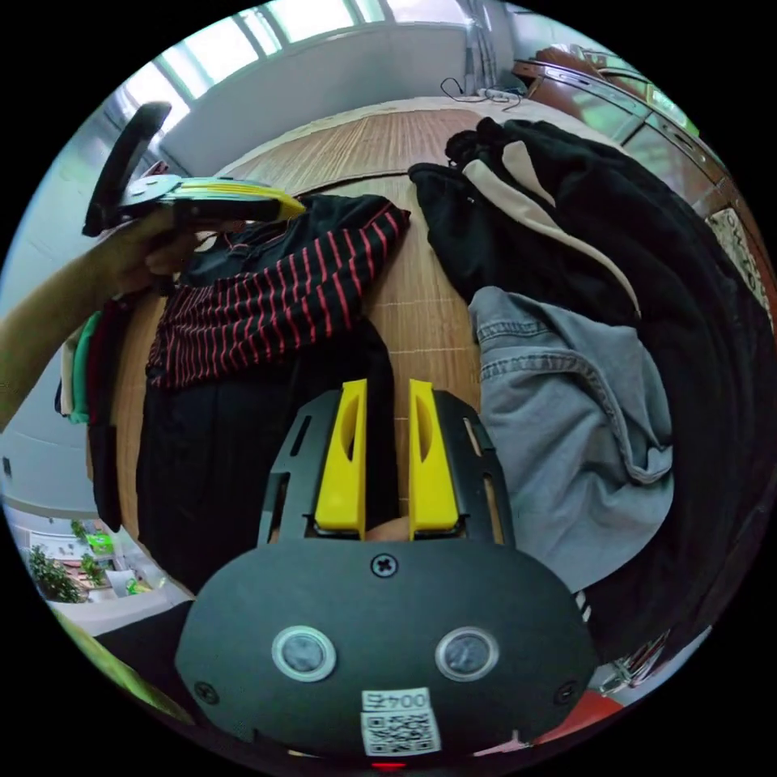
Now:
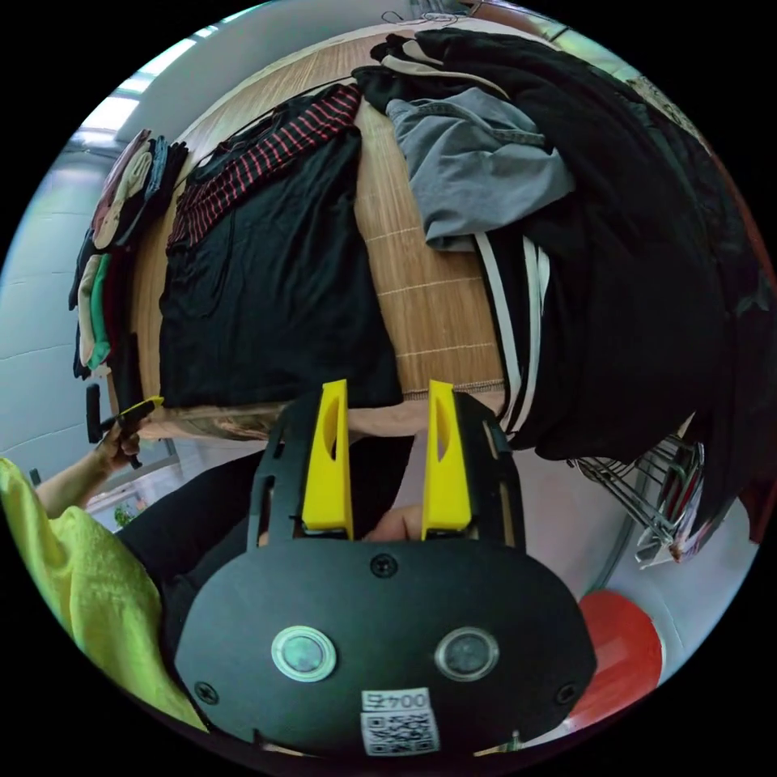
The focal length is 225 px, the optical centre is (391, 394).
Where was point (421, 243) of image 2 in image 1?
hidden
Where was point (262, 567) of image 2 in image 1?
on the gripper
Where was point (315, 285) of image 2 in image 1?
hidden
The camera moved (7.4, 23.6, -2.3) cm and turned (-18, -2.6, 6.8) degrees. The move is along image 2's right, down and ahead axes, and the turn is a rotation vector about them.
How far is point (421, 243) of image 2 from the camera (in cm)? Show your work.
Same point in image 1: hidden, so can't triangulate
Depth ≈ 19.5 cm
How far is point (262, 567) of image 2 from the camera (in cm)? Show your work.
Same point in image 1: it moves with the camera, so can't triangulate
Depth ≈ 4.2 cm
